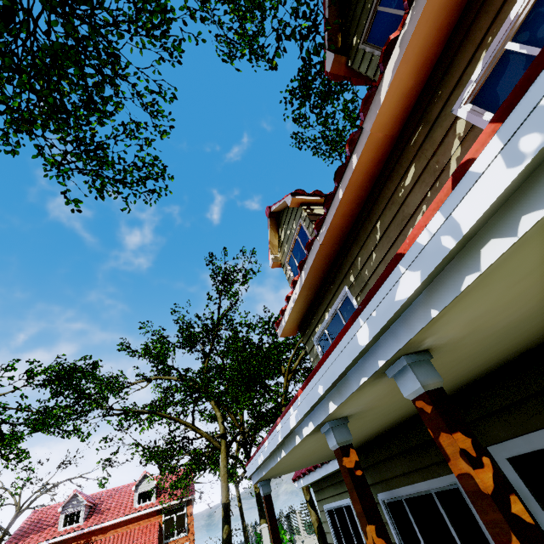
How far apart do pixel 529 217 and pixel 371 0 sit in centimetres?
520

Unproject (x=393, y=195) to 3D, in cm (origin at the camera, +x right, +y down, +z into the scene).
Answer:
(178, -113, 399)

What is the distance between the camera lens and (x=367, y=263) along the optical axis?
4586 mm

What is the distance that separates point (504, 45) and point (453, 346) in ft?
9.88

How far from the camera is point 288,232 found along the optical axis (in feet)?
24.9

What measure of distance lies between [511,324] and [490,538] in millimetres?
2976

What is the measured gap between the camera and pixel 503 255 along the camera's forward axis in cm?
98

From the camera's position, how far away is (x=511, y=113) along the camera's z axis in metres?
0.87

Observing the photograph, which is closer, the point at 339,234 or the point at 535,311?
the point at 535,311

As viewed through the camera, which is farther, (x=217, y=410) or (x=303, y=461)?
(x=217, y=410)

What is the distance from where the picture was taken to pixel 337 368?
189cm

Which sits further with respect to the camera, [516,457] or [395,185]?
[395,185]

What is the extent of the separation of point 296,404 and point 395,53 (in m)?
4.06

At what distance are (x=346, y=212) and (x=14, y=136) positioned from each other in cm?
748

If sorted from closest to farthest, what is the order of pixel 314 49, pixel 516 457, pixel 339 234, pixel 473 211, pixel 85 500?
pixel 473 211
pixel 516 457
pixel 314 49
pixel 339 234
pixel 85 500

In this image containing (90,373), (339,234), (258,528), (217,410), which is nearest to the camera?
(339,234)

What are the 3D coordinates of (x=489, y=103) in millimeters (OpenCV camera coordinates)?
(2227, -1730, 2789)

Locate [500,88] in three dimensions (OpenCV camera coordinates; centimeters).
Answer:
(226, -181, 269)

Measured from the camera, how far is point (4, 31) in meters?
3.89

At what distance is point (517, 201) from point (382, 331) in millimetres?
845

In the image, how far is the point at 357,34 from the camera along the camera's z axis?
452 cm

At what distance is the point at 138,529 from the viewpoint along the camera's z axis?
24.9m

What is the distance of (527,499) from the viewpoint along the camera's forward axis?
258cm
